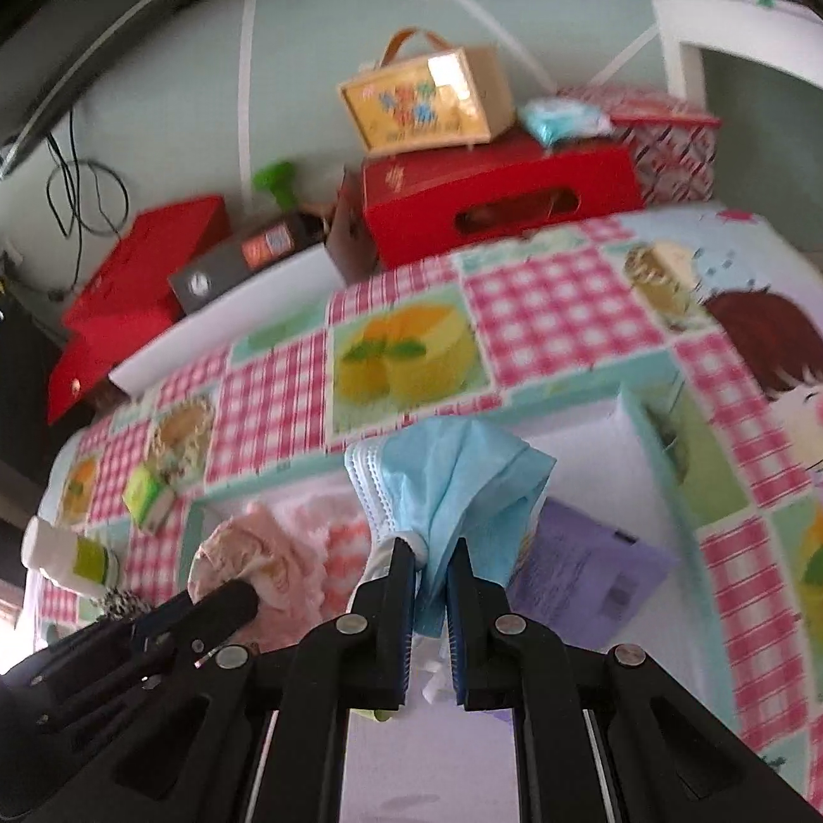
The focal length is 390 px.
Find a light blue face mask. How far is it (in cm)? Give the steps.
Location: (454, 480)
Edges: (372, 549), (547, 486)
Size in the image = √((547 − 372)² + (549 − 486)²) = 186 px
Real size ≈ 5.9 cm
Depth = focal length × real size ÷ size in the image = 390 × 5.9 ÷ 186 = 12.4 cm
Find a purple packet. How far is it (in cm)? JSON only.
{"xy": [581, 569], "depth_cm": 14.0}
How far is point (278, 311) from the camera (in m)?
0.40
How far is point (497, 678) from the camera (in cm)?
6.6
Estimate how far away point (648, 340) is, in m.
0.22
